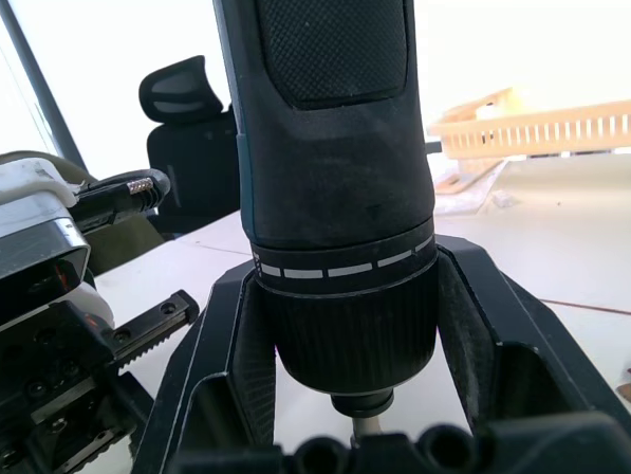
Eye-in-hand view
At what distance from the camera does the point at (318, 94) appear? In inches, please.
2.6 inches
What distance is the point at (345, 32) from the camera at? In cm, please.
6.4 centimetres
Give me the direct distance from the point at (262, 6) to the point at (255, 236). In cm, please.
3.8 centimetres
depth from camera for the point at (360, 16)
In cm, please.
6.4 centimetres
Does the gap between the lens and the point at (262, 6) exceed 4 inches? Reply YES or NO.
NO
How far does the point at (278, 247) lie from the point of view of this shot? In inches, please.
2.9 inches
